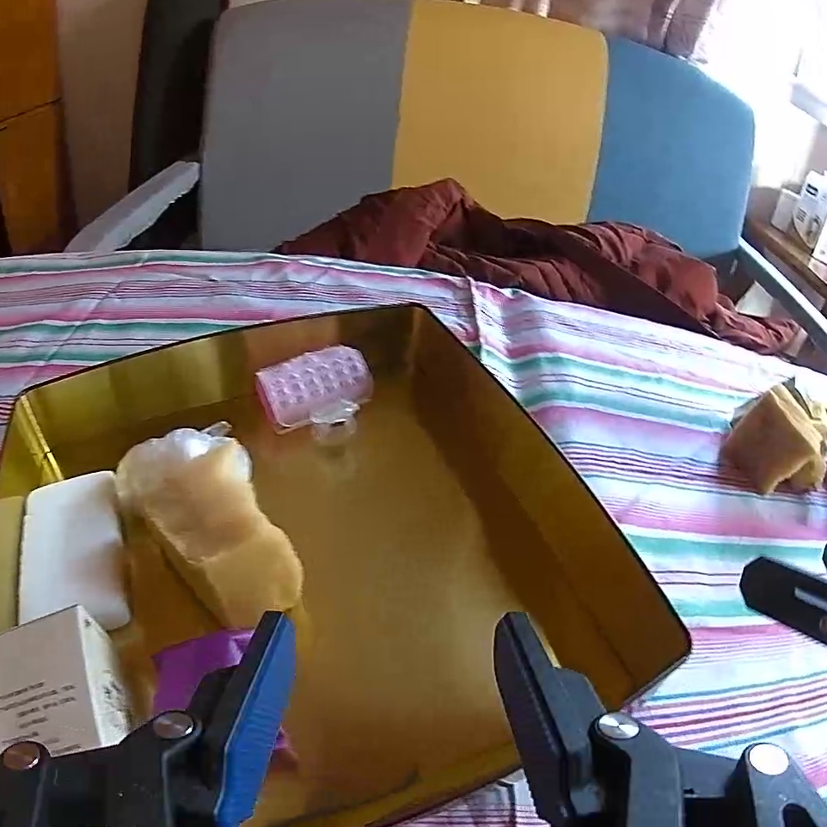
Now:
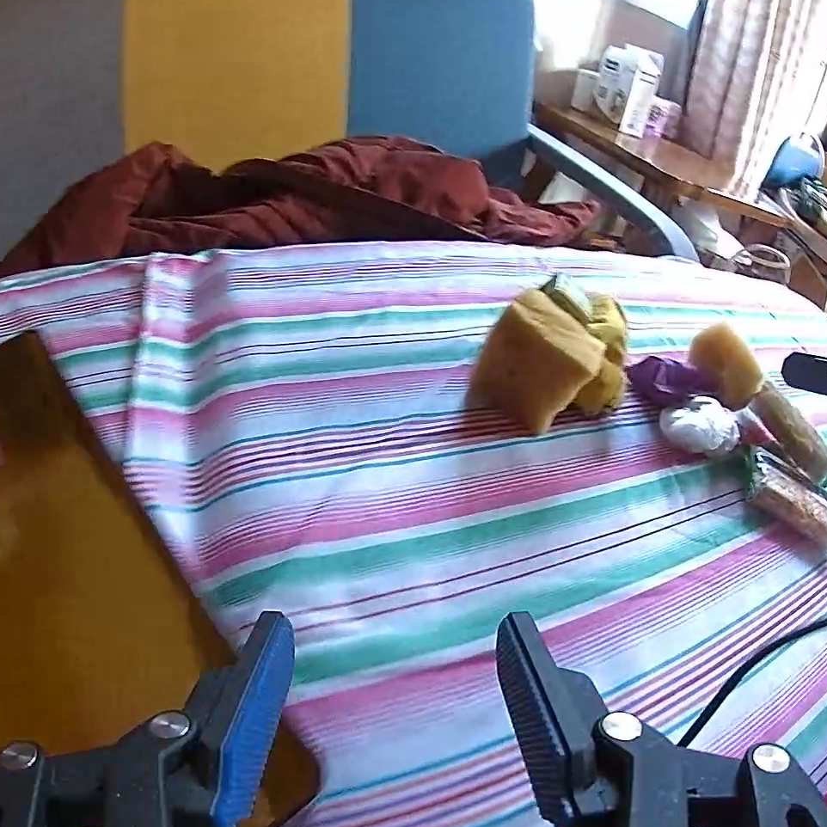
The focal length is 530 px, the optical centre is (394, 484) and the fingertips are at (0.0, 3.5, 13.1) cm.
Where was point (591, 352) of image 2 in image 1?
[814, 440]
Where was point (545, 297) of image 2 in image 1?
[787, 391]
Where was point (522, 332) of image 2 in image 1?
[773, 413]
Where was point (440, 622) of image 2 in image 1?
[709, 600]
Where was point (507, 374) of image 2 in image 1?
[755, 443]
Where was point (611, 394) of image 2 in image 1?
[816, 477]
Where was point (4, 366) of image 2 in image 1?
[391, 325]
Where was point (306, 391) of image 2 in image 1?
[611, 419]
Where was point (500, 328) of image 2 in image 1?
[757, 407]
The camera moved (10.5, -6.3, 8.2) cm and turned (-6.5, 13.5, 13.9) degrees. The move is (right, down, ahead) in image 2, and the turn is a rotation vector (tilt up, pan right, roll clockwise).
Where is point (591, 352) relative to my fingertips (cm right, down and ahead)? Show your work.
In image 1: (814, 440)
Lens distortion: too large to triangulate
Depth by eye ≈ 27.1 cm
Right of the camera ≈ 10.8 cm
Down from the camera ≈ -7.2 cm
From the fingertips = (right, down, depth) − fingertips = (10.8, -7.2, 27.1) − (0.0, 3.5, 13.1) = (10.8, -10.7, 14.0) cm
Between the fingers? no
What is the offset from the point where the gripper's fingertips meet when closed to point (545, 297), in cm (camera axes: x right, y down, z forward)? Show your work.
In image 1: (787, 391)
Lens distortion: too large to triangulate
Depth by eye ≈ 28.3 cm
Right of the camera ≈ 8.7 cm
Down from the camera ≈ -10.7 cm
From the fingertips = (right, down, depth) − fingertips = (8.7, -10.7, 28.3) − (0.0, 3.5, 13.1) = (8.7, -14.2, 15.2) cm
Between the fingers? no
